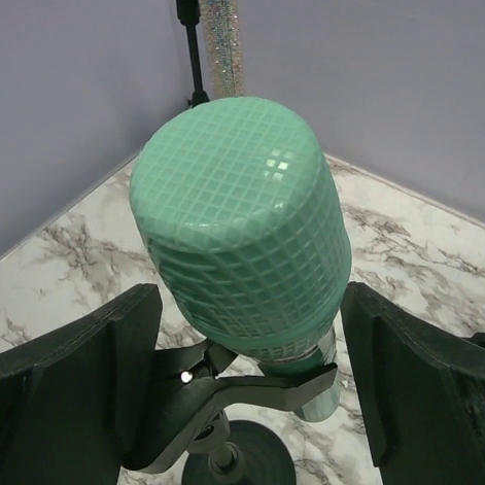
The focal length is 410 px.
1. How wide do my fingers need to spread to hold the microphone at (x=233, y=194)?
3.9 cm
